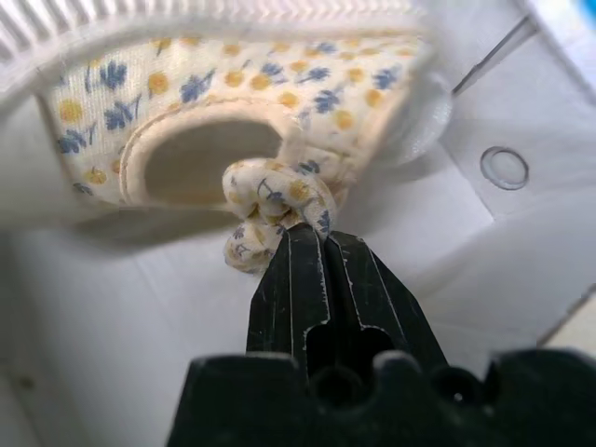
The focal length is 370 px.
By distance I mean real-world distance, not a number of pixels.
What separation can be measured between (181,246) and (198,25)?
80mm

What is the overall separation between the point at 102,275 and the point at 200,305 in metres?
0.038

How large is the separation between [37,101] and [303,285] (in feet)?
0.261

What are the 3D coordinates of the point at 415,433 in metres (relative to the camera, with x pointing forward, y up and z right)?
(0.047, -0.027, 0.016)

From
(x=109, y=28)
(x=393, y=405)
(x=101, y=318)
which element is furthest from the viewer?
(x=101, y=318)

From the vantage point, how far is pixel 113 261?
0.140m

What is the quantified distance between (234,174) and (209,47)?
37 mm

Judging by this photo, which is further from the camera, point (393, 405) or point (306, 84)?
point (306, 84)

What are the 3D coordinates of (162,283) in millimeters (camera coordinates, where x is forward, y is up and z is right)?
(142, -23, -51)

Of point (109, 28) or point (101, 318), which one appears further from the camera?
point (101, 318)

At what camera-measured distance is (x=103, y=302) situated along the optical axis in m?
0.136

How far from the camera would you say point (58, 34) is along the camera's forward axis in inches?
3.40

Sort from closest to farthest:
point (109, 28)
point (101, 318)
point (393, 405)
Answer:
point (393, 405), point (109, 28), point (101, 318)

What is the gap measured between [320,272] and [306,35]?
80 mm

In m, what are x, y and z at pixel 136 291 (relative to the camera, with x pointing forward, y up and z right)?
(0.140, -0.026, -0.060)

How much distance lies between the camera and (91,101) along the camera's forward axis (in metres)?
0.093

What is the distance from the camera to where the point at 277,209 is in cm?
10.0

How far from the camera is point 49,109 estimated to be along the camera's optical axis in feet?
0.298

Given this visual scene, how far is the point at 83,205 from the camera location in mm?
111

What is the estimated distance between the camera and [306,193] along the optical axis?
3.72 inches

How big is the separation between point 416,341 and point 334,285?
20 mm

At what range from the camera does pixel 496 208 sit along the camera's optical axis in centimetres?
18.5

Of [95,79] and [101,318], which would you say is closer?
[95,79]
